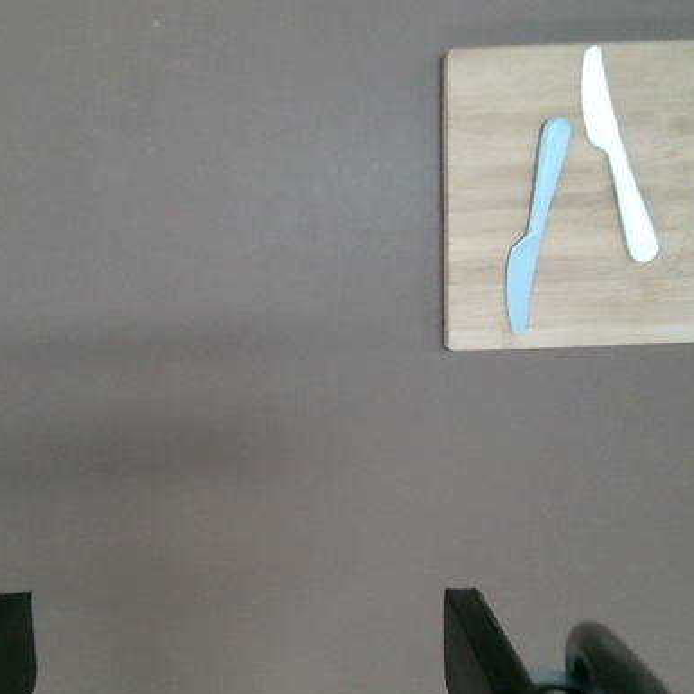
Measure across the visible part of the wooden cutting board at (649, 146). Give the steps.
True span ≈ 24.0 cm
Endpoints: (646, 41), (655, 341)
Span in pixels = √((655 - 646)² + (341 - 41)²) = 300 px
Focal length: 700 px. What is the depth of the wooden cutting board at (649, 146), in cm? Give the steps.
Depth = focal length × true span / span in pixels = 700 × 24.0 / 300 = 56.0 cm
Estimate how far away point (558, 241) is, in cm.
56.2
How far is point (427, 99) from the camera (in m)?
0.56
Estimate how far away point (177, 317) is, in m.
0.58
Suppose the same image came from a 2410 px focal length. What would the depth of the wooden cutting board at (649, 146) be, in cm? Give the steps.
Depth = focal length × true span / span in pixels = 2410 × 24.0 / 300 = 192.8 cm
